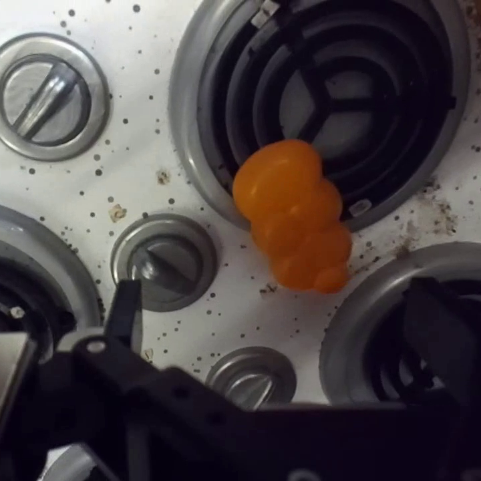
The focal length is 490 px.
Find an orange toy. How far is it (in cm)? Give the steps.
Position in the image: (293, 217)
Edge pixels: (261, 148), (334, 292)
Size in the image = √((334 − 261)² + (292 − 148)²) = 161 px
Actual size ≈ 7.5 cm
Distance from the camera = focal length × actual size / size in the image = 490 × 7.5 / 161 = 22.8 cm
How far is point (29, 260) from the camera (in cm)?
24.9
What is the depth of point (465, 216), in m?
0.268
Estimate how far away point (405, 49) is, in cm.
21.8
